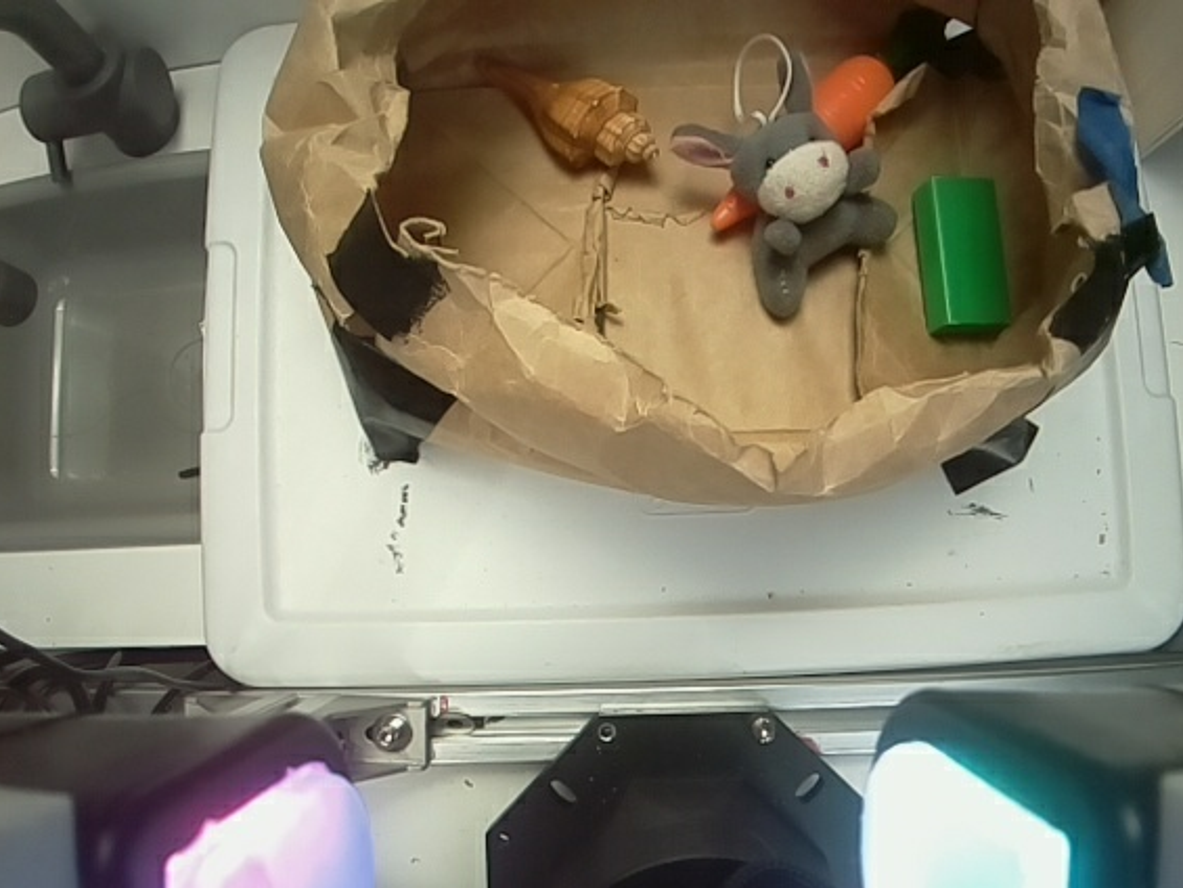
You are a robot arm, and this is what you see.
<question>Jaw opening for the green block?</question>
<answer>about 3.4 cm</answer>
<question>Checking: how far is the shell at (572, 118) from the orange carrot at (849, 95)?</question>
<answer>about 10.8 cm</answer>
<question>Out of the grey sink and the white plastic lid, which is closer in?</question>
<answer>the white plastic lid</answer>
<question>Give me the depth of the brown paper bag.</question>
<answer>about 16.0 cm</answer>
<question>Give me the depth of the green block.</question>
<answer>about 26.2 cm</answer>
